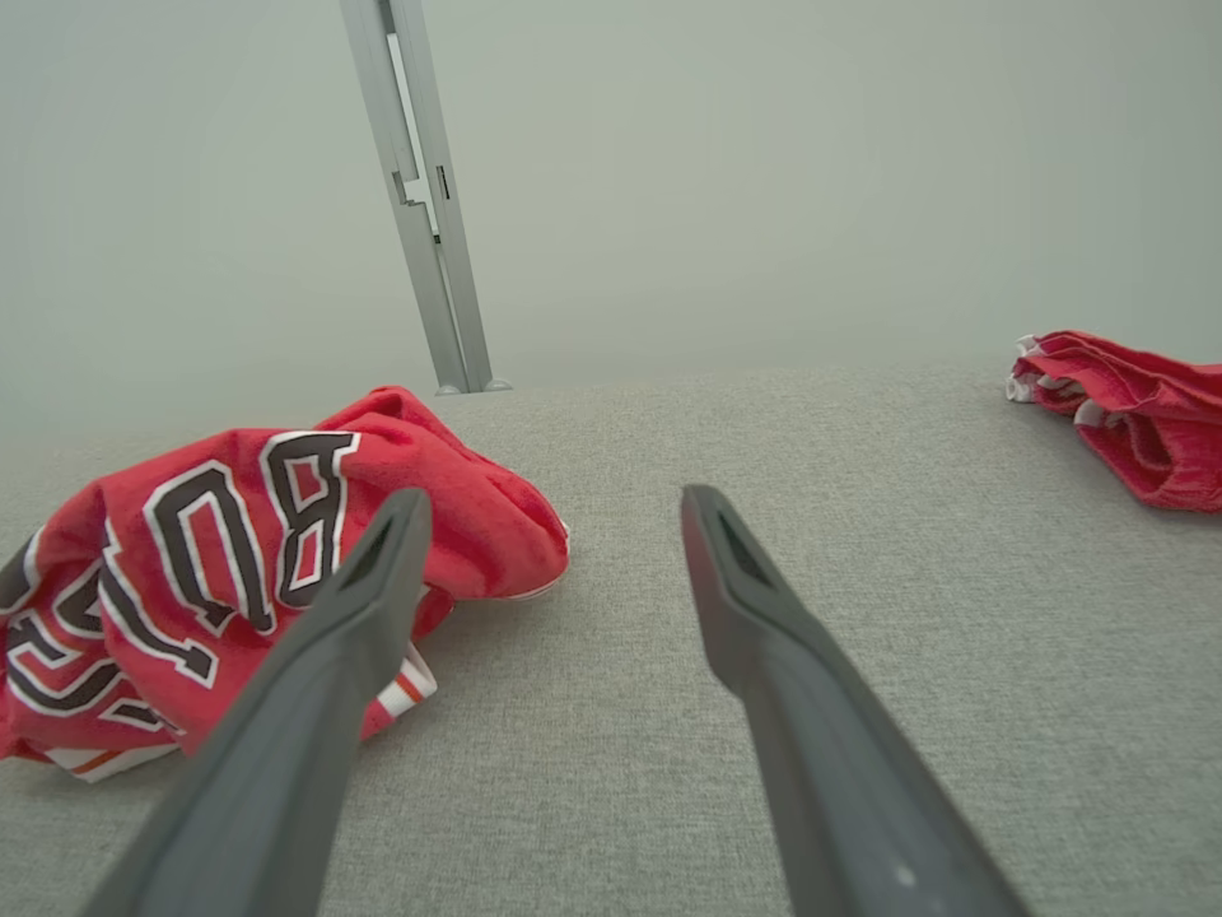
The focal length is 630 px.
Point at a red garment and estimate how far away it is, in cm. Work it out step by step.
Pixel: (1220, 437)
Edges: (1167, 507), (1197, 366)
Apparent size = sqrt((1197 - 1167)^2 + (507 - 366)^2) = 144 px
Physical size: about 5.9 cm
Distance = focal length * physical size / apparent size = 630 * 5.9 / 144 = 25.8 cm
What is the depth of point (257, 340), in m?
0.826
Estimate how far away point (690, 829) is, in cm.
18.3
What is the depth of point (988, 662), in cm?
21.3
